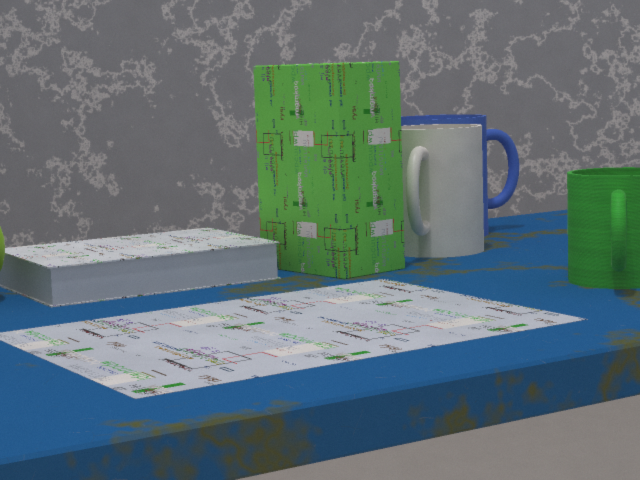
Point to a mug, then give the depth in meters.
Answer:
(442, 190), 1.096 meters

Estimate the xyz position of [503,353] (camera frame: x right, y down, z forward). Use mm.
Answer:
(98, 61, 745)

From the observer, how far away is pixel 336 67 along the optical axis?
3.251ft

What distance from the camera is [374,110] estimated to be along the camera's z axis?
1017 millimetres

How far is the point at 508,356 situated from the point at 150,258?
0.32m

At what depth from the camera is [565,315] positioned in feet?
2.77

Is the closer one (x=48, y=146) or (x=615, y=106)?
(x=615, y=106)

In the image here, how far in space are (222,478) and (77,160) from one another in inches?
167.10

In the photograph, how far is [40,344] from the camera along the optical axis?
0.81 meters

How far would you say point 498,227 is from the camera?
127.9 cm

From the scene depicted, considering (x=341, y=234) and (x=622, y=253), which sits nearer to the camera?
(x=622, y=253)

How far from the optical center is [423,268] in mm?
1050

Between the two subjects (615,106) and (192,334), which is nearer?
(192,334)

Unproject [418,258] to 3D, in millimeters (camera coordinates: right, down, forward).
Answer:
(78, 15, 1102)

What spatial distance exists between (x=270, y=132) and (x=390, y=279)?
151 millimetres

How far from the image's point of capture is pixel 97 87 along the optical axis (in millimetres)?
4733

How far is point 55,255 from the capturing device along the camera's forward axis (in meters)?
0.99

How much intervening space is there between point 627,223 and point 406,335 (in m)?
0.21
